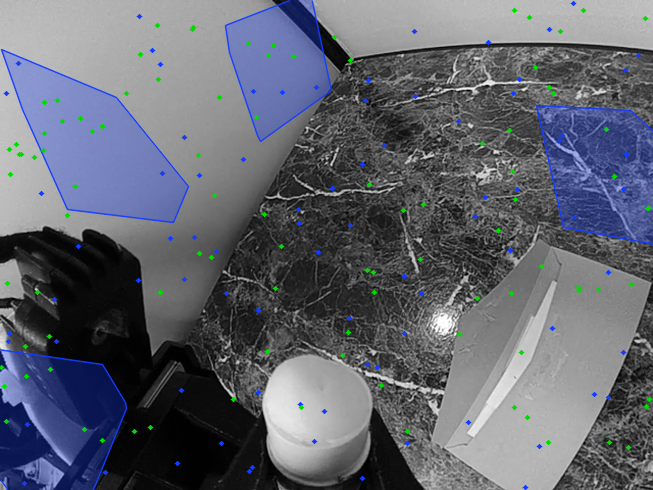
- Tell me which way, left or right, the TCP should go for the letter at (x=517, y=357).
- That's right.
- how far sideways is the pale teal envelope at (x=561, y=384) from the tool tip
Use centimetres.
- Should be 20.9 cm to the right.
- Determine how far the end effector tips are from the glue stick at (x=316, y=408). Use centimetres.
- About 4.3 cm from the glue stick at (x=316, y=408).
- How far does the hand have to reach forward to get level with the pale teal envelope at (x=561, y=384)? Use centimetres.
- The pale teal envelope at (x=561, y=384) is 9.8 cm ahead.
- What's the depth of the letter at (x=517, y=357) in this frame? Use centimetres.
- It's roughly 27.0 cm from the lens.
